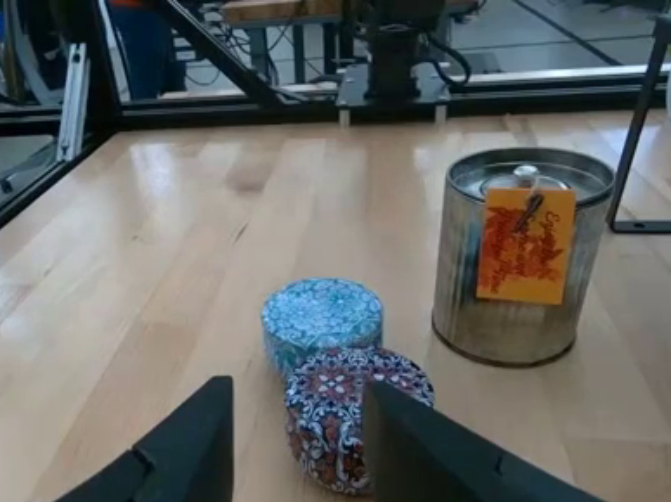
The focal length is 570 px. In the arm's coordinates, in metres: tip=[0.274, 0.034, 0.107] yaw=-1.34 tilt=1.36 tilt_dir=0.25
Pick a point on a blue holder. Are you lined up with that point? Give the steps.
Blue holder: at (325, 324)
Going straight down, the gripper lands: below the picture
Gap right in the picture ≈ 0.015 m
Gap up in the picture ≈ 0.147 m
Picture right, in the arm's axes = (cos(yaw), sin(yaw)) = (cos(-1.34), sin(-1.34)) = (0.229, -0.973)
Picture up, in the arm's axes = (-sin(yaw), cos(yaw)) = (0.973, 0.229)
Move = gap right · picture right + gap up · picture up = 0.015 · (0.229, -0.973) + 0.147 · (0.973, 0.229) = (0.146, 0.019) m
New position = tip + move = (0.274, 0.034) + (0.146, 0.019) = (0.420, 0.053) m
Length of the move = √(0.146² + 0.019²) = 0.147 m
Lined up (within 0.02 m)? 0.147 ≥ 0.02, so no
